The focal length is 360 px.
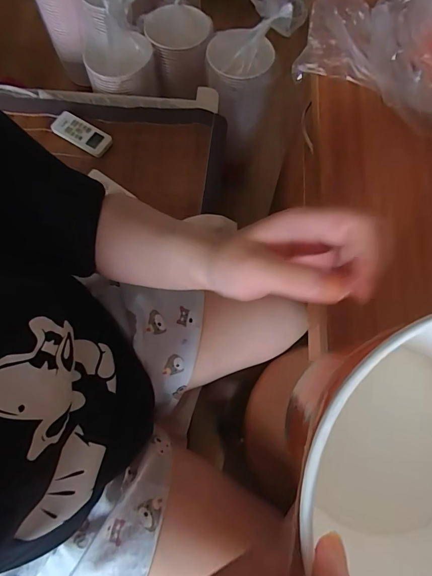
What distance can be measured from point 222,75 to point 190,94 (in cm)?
8.5

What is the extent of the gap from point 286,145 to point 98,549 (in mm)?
903

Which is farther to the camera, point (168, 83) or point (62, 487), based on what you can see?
point (168, 83)

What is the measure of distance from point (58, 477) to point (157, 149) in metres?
0.625

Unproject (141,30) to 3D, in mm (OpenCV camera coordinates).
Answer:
(-177, -613, 847)

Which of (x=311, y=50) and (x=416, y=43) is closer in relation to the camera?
(x=416, y=43)

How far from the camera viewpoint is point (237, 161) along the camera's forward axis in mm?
987

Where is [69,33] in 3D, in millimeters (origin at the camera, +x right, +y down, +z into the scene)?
(-399, -692, 966)

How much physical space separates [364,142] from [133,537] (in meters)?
0.531

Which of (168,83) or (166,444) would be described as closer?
(166,444)

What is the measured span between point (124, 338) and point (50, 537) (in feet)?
0.758

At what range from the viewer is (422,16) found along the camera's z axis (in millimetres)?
345

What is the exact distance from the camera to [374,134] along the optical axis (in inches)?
15.64

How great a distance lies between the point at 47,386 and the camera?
0.323m

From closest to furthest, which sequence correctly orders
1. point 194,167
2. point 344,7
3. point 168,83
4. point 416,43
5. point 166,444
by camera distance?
point 416,43 → point 344,7 → point 166,444 → point 194,167 → point 168,83

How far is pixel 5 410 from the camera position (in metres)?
0.290

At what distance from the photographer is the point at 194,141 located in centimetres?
74.6

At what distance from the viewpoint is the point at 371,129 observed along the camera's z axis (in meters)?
0.395

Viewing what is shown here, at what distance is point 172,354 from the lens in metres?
0.505

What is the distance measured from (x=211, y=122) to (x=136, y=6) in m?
0.436

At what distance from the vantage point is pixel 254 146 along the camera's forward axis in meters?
0.946

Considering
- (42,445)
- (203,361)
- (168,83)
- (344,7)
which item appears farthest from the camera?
(168,83)

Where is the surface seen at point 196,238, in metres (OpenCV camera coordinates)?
(-0.016, -0.040, 0.283)
